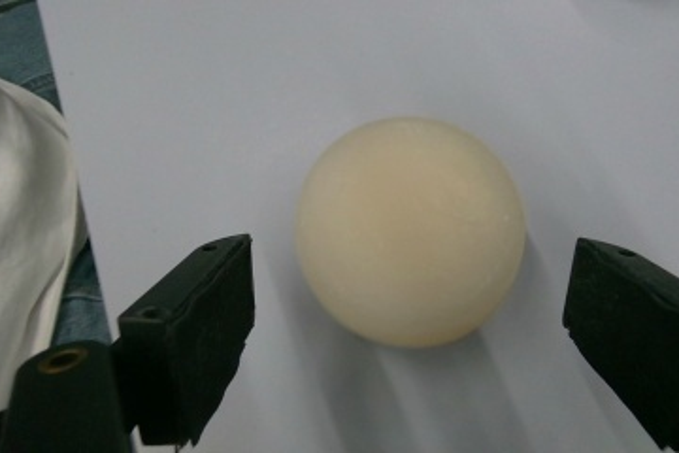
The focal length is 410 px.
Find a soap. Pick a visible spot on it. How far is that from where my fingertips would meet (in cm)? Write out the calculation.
Where the fingertips would meet: pixel (401, 250), depth ≈ 11.2 cm
Soap: pixel (408, 231), depth ≈ 11.0 cm
Forward = object depth - fingertip depth = 11.0 - 11.2 = -0.2 cm
Right of the fingertips ≈ 0.2 cm
Down from the fingertips ≈ -0.5 cm
Total distance = sqrt(forward^2 + right^2 + down^2) = sqrt((-0.2)^2 + 0.2^2 + (-0.5)^2) = 0.6 cm
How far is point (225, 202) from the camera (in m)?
0.153
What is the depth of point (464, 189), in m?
0.113
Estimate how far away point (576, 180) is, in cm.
15.2
